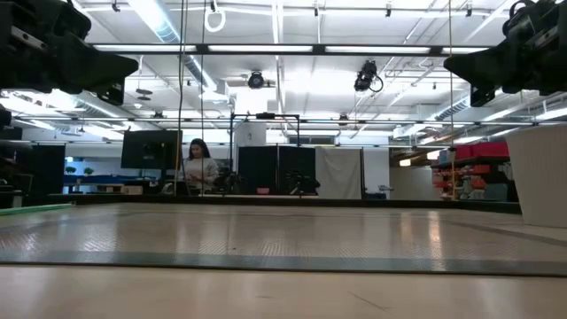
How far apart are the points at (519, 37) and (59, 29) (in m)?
0.617
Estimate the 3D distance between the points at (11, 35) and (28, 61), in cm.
4.2
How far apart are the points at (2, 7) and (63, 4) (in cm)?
8.5
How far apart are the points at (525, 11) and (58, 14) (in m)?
0.600
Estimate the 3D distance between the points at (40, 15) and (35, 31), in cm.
2.1
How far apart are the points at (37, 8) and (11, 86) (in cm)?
10.6
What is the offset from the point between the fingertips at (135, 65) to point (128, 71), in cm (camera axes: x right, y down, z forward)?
-0.8, 0.9, -0.2
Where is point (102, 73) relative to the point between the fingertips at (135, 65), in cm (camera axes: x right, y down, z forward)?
-3.4, 1.6, -1.4
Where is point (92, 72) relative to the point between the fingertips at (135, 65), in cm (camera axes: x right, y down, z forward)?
-4.4, 1.4, -1.7
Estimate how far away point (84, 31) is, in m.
0.404
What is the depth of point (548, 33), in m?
0.323
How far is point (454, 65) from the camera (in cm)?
39.7
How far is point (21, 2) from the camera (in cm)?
38.2
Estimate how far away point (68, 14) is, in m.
0.375
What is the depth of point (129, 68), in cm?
36.7
